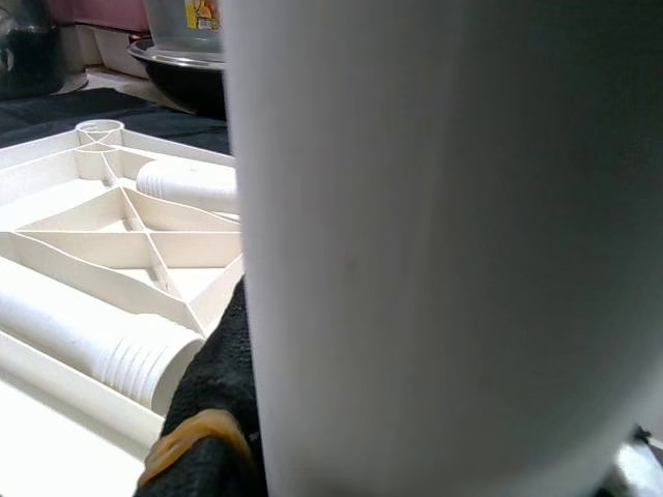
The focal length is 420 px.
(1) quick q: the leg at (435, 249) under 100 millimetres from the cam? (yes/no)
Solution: Yes.
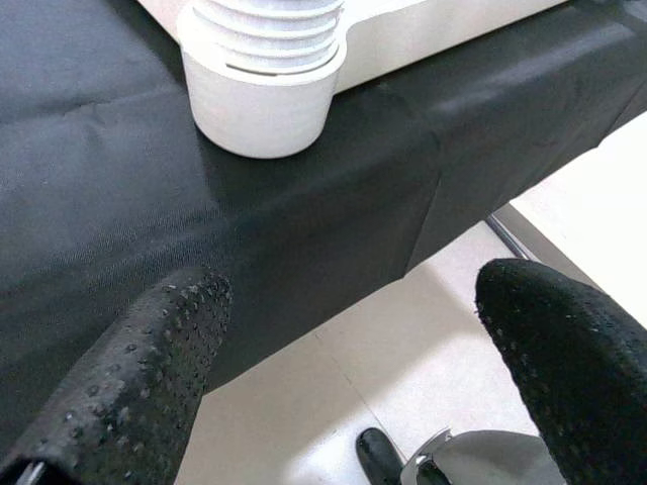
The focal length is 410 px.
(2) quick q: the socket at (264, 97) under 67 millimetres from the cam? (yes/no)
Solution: No.
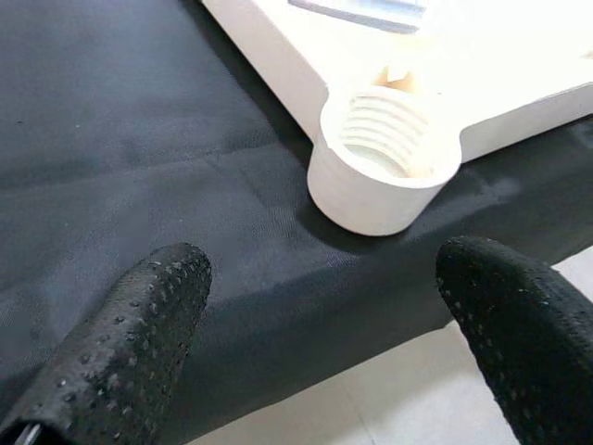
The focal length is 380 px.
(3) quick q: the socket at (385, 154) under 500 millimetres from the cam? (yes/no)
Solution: Yes.
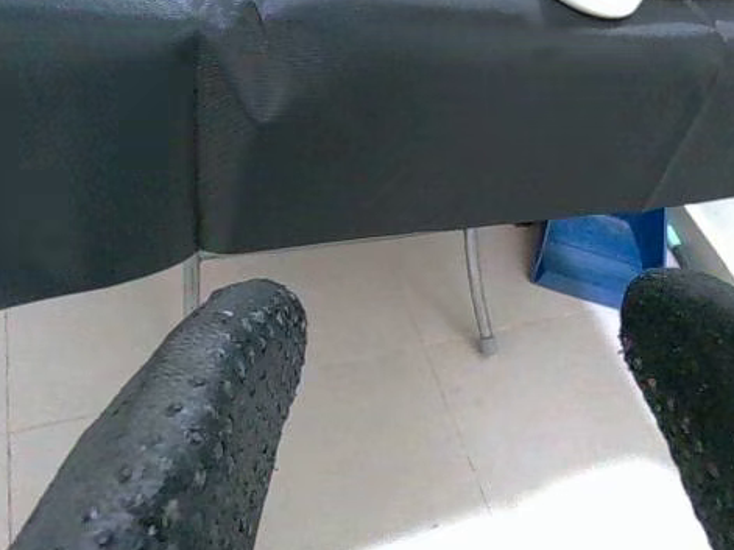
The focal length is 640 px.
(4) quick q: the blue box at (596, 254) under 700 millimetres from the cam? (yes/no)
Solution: No.
